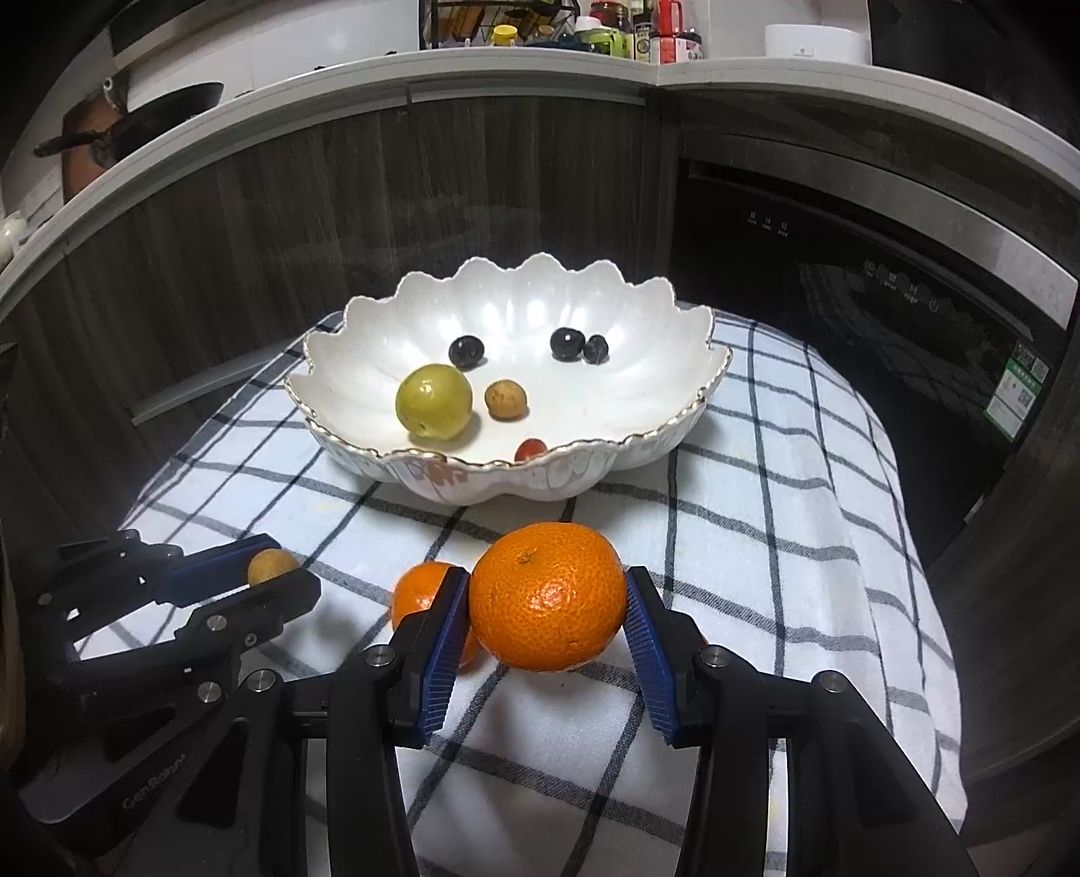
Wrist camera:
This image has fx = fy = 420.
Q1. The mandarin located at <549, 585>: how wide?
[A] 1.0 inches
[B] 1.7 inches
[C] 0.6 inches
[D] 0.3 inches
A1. [B]

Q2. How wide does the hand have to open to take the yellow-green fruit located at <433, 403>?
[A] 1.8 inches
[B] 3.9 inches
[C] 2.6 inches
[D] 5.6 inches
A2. [A]

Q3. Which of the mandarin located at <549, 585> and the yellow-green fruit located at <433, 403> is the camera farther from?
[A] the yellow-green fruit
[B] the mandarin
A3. [A]

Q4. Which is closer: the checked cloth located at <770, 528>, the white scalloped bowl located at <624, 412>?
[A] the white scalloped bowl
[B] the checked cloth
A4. [B]

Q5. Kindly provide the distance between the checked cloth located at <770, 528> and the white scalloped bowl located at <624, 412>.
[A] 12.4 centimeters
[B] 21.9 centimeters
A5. [A]

